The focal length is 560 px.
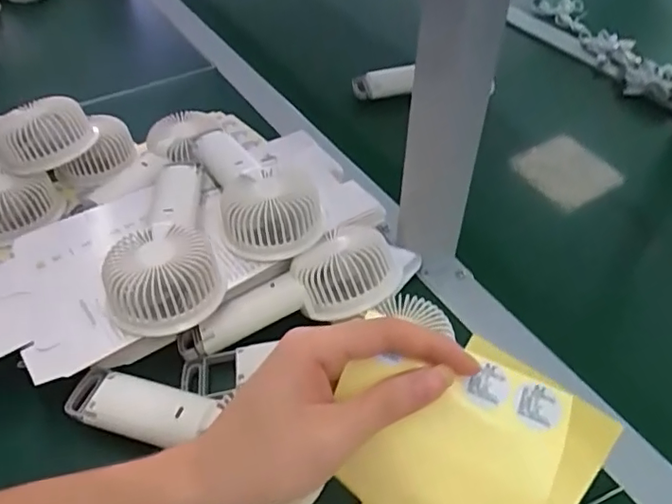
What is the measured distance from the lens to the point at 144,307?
0.40 metres

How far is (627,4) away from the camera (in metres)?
1.18

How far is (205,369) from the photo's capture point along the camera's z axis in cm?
42.9

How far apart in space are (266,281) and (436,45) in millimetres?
217

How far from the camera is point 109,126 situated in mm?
619

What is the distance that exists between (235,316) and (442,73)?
23.6 cm

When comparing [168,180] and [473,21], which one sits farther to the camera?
[168,180]

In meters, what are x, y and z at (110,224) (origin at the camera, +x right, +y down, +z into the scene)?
(-0.197, -0.024, 0.489)

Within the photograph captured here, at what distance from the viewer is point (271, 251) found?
1.484ft

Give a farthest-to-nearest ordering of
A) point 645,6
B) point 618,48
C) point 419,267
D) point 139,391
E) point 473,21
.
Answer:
point 645,6, point 618,48, point 419,267, point 139,391, point 473,21

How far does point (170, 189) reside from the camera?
0.48 m

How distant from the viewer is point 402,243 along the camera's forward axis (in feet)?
1.65

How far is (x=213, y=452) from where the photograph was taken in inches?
10.55

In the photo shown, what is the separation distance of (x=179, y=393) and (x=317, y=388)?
0.541 feet

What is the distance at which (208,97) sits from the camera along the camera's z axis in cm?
76.0

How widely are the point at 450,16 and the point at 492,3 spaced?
0.03 m

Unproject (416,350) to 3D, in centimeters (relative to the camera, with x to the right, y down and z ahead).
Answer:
(3.9, 4.8, 27.3)

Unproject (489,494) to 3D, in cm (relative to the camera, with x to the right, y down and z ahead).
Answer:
(7.3, 11.5, 26.7)

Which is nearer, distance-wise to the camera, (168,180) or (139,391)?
(139,391)

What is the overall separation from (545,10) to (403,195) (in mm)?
551

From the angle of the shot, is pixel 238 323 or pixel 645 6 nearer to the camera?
pixel 238 323

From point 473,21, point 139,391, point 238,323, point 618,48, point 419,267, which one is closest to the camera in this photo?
point 473,21

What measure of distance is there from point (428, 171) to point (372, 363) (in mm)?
223
